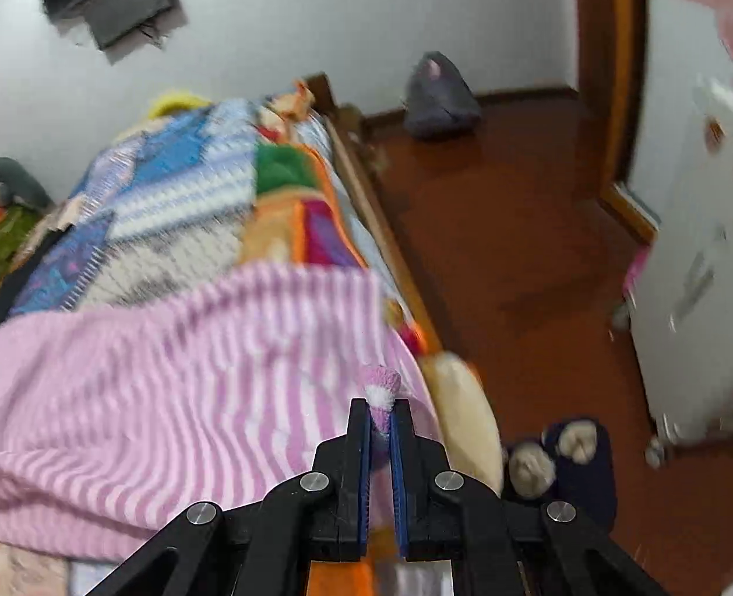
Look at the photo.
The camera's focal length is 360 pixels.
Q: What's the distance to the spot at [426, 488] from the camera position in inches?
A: 3.0
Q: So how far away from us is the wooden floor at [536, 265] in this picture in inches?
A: 35.4
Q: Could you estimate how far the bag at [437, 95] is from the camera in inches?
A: 52.2
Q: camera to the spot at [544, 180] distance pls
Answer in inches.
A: 44.8
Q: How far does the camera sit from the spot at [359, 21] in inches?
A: 49.5
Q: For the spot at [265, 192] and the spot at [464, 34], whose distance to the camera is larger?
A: spot at [464, 34]
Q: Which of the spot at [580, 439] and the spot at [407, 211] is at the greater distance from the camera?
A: spot at [407, 211]
